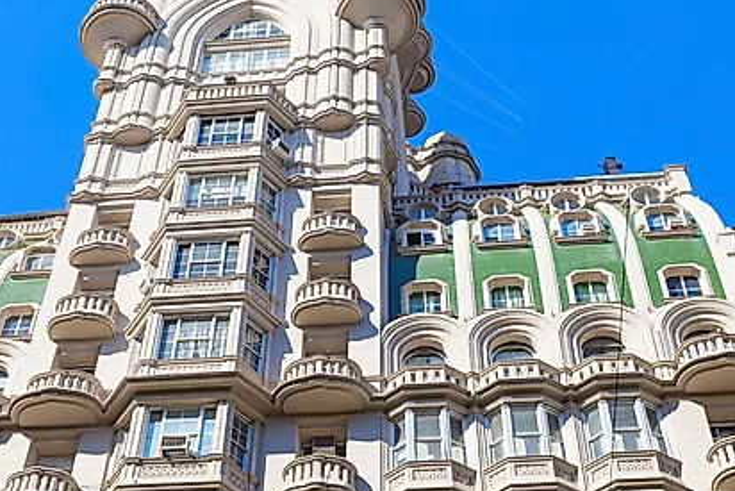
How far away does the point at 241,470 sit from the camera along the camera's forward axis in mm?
38010

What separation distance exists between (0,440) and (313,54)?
24183 mm

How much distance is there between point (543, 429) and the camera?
39.6 metres

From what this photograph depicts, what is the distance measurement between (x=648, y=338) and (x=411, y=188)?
18.5 metres

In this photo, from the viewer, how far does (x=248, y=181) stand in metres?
49.1

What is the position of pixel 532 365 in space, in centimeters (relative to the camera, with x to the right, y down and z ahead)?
(469, 341, 4129)

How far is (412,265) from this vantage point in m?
48.5

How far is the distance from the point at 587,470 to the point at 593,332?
7092 millimetres

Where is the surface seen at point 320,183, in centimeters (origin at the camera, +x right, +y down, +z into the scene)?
(-169, -221, 5102)

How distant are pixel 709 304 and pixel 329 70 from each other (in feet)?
64.3

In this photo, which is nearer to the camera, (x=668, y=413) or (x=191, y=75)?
(x=668, y=413)

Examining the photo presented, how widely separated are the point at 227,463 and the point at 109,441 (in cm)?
448

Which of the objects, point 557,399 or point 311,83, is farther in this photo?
point 311,83

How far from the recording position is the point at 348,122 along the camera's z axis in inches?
2130

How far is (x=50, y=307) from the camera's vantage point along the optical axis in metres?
45.3

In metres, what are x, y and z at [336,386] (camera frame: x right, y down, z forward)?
(-0.88, 3.94, 40.14)

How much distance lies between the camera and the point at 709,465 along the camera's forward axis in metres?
37.8

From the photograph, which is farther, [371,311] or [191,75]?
[191,75]

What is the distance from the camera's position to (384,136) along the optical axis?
54.0m

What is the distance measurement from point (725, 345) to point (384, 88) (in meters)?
21.8

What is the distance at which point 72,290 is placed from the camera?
46.6 metres
